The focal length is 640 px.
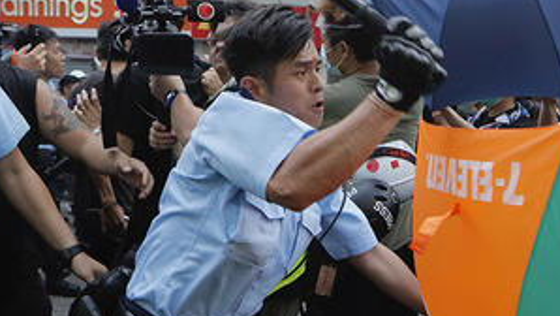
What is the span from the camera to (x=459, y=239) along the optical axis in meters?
1.50

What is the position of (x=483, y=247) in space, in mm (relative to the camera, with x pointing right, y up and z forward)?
(461, -201, 1389)

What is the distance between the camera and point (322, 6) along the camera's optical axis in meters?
3.08

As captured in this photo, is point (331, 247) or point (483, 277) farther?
point (331, 247)

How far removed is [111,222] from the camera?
335cm

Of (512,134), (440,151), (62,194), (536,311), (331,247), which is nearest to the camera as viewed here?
(536,311)

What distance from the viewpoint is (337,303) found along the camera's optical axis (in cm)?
264

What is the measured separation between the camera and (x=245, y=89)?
1974mm

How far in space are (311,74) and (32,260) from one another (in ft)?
5.46

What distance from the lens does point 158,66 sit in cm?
216

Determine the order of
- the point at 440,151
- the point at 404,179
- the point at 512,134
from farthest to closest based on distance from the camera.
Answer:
the point at 404,179 → the point at 440,151 → the point at 512,134

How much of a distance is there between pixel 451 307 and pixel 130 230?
189 centimetres

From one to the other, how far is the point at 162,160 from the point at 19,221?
656mm

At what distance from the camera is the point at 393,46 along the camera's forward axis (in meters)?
1.30

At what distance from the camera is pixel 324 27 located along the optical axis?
2870mm

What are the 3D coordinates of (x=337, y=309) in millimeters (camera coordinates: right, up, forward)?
(241, -632, 2644)

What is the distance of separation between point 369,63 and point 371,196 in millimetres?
617

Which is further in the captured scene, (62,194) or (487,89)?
(62,194)

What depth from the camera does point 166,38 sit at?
213cm

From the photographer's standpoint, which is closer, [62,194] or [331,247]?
[331,247]

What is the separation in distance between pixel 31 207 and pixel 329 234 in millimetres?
1089

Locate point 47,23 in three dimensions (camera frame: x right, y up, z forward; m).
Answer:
(-5.03, 2.95, 15.96)

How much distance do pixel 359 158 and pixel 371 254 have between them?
0.78 metres
